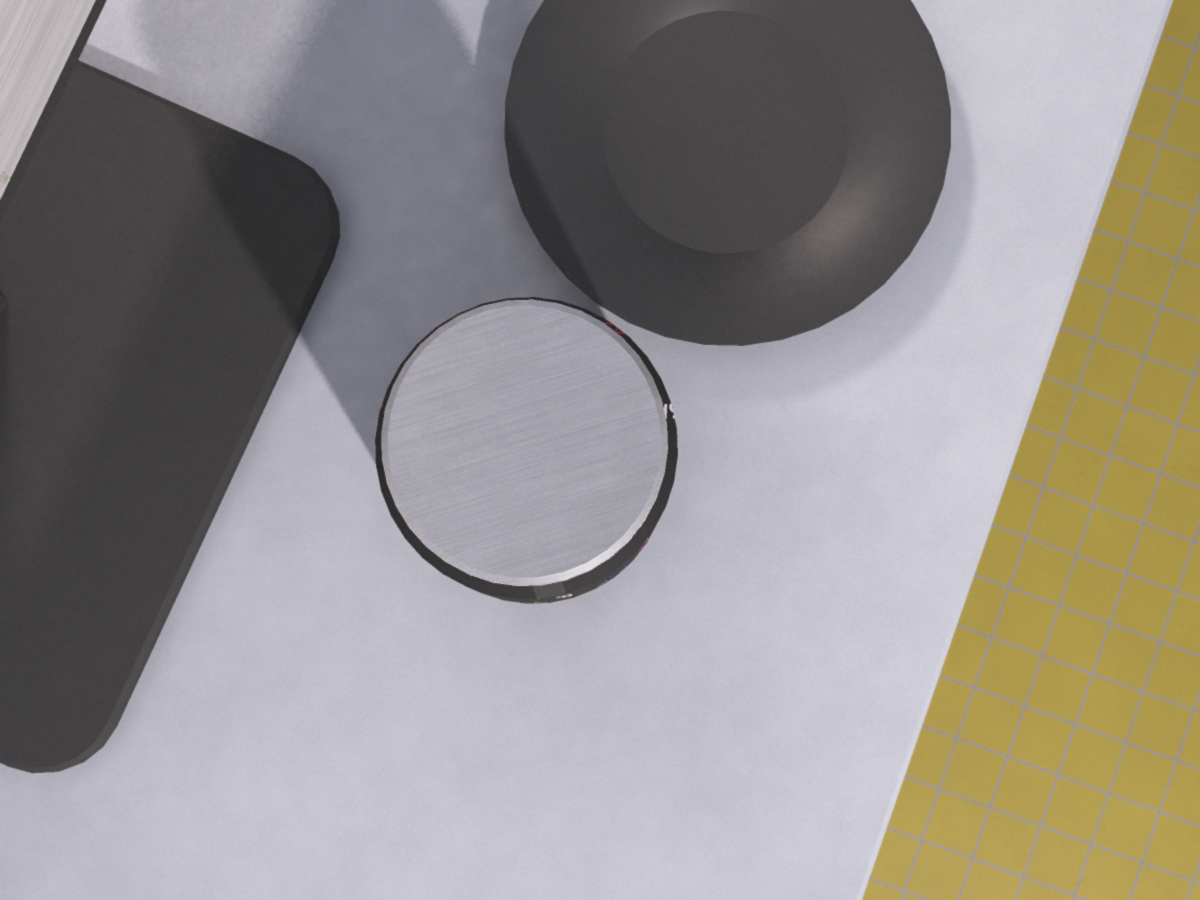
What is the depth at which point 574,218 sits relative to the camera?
2.418 feet

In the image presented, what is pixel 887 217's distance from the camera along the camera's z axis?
2.418 ft

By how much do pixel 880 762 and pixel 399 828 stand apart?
6.25 inches

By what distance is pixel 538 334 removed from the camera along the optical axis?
24.92 inches

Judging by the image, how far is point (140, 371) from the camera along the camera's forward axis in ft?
2.409

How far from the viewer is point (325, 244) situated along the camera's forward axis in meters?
0.738

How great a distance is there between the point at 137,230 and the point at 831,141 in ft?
0.760

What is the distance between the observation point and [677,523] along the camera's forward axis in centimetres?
74.0

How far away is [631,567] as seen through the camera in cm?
73.9

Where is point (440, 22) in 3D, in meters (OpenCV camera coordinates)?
(-0.054, -0.144, 0.755)

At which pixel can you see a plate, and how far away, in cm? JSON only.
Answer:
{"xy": [728, 156], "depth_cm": 74.7}

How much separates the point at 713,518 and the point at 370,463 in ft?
0.377

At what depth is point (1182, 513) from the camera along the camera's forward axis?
152.7 centimetres

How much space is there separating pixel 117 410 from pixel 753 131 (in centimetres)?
22.9

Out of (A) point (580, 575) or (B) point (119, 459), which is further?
(B) point (119, 459)

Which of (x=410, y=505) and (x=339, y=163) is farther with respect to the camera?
(x=339, y=163)

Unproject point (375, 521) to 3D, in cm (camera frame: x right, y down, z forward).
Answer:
(-7.4, 2.4, 74.0)
